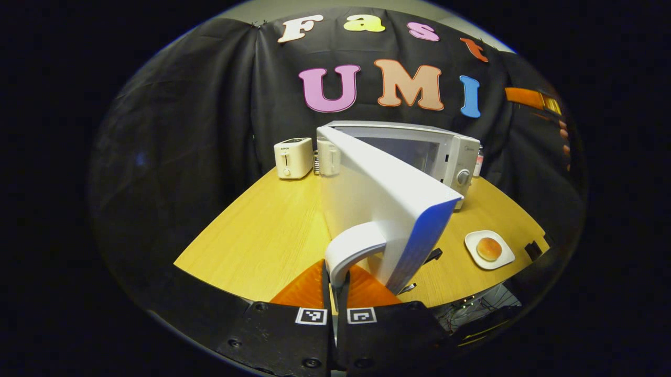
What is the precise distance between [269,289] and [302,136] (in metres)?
0.77

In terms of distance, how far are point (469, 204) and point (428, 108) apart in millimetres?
535

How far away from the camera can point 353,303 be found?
0.257 ft

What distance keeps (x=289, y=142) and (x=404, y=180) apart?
25.21 inches

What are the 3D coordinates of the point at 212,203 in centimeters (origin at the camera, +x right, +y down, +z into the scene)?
(-51.5, 5.1, 56.6)

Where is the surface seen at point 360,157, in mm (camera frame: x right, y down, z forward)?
(19, -31, 127)

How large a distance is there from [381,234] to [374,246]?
0.44 inches

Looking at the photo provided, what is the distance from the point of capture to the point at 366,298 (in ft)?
0.27

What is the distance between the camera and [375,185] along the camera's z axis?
0.337 feet

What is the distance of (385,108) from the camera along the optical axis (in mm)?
655

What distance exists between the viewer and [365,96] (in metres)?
0.64

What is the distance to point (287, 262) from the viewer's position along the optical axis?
291mm

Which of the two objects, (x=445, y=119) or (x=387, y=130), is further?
(x=445, y=119)

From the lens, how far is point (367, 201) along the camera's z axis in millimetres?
118

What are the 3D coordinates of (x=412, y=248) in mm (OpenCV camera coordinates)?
(42, 34, 79)

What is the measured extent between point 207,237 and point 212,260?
0.10 meters

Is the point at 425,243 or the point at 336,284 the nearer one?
the point at 425,243

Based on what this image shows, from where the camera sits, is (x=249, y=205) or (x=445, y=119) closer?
(x=249, y=205)

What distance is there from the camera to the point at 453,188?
358 mm

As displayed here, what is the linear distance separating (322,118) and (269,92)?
0.34 meters

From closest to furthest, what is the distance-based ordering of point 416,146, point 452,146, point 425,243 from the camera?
point 425,243 < point 452,146 < point 416,146

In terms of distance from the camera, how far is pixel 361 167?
0.12m

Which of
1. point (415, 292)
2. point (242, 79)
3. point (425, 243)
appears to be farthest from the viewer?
point (242, 79)
